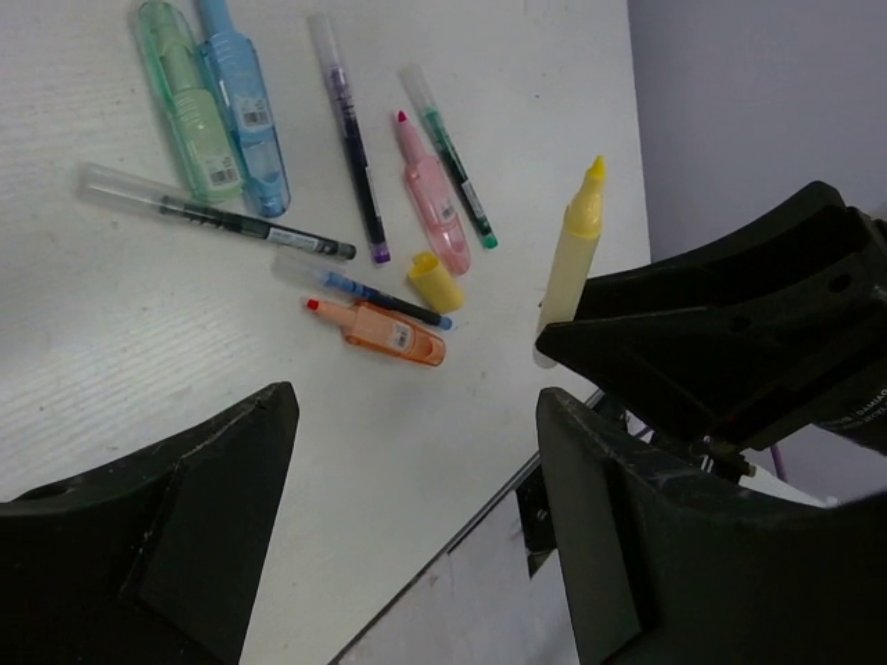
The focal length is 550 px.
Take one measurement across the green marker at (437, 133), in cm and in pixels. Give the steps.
Physical span ≈ 14.0 cm
Endpoints: (407, 66), (489, 248)
Span in pixels = √((489 - 407)² + (248 - 66)²) = 200 px
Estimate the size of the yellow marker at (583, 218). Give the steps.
Physical span ≈ 7.1 cm
Endpoints: (557, 322), (599, 157)
Span in pixels = √((599 - 557)² + (322 - 157)²) = 170 px
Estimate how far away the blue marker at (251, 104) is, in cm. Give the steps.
Physical span ≈ 2.3 cm
Endpoints: (223, 113), (268, 99)
Span in pixels = √((268 - 223)² + (113 - 99)²) = 47 px
Distance = focal length × physical span / span in pixels = 550 × 2.3 / 47 = 26.9 cm
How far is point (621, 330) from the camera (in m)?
0.222
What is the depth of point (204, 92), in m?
0.245
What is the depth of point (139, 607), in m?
0.074
